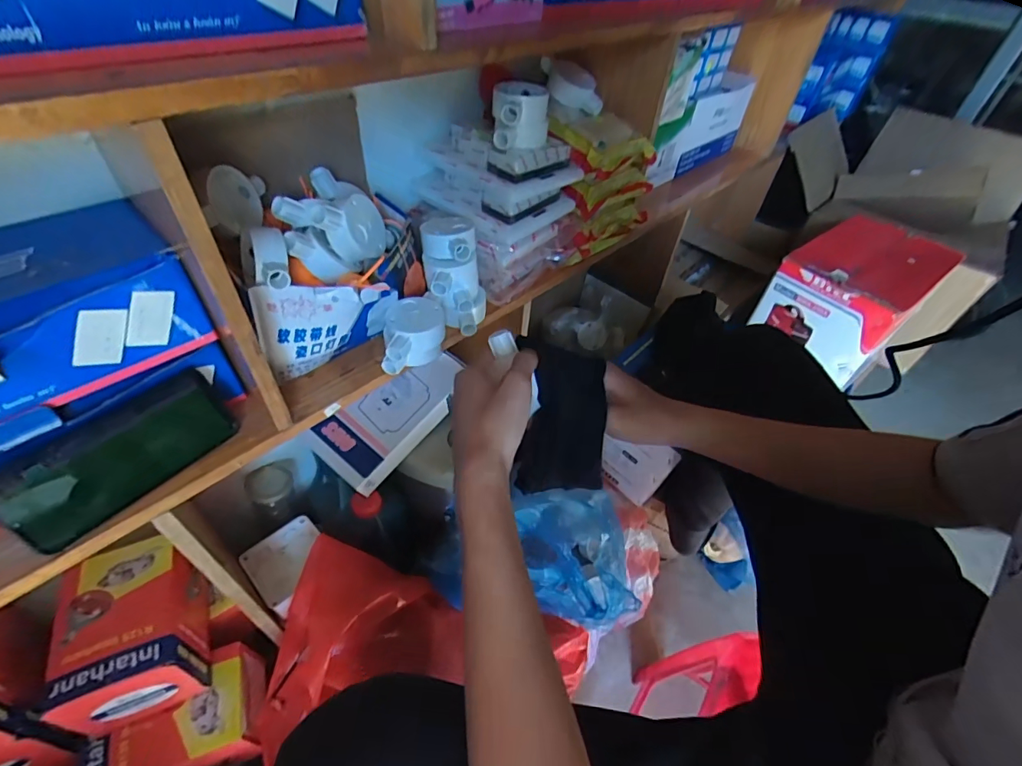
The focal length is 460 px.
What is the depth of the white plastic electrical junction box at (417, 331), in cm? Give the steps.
Edge pixels: (413, 296), (413, 367)
Real span ~ 8.1 cm
Apparent span = 367 - 296 = 71 px
Depth = focal length * real span / apparent span = 460 * 8.1 / 71 = 52.5 cm
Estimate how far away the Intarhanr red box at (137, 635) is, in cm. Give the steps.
Edge pixels: (125, 546), (125, 724)
Real span ~ 22.0 cm
Apparent span = 724 - 546 = 178 px
Depth = focal length * real span / apparent span = 460 * 22.0 / 178 = 56.9 cm
